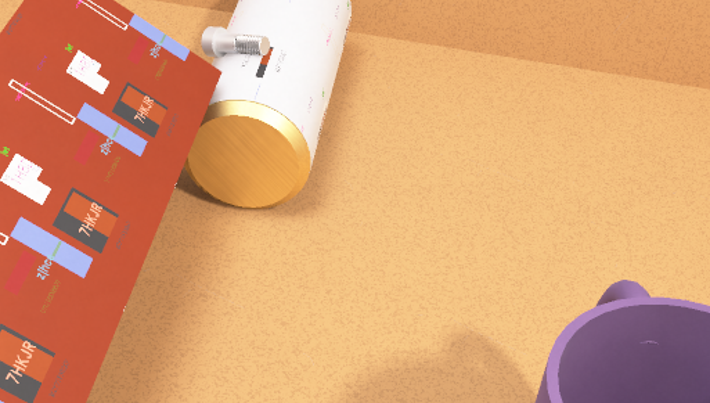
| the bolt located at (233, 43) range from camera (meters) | 0.487 |
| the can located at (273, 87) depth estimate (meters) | 0.473 |
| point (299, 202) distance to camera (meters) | 0.501 |
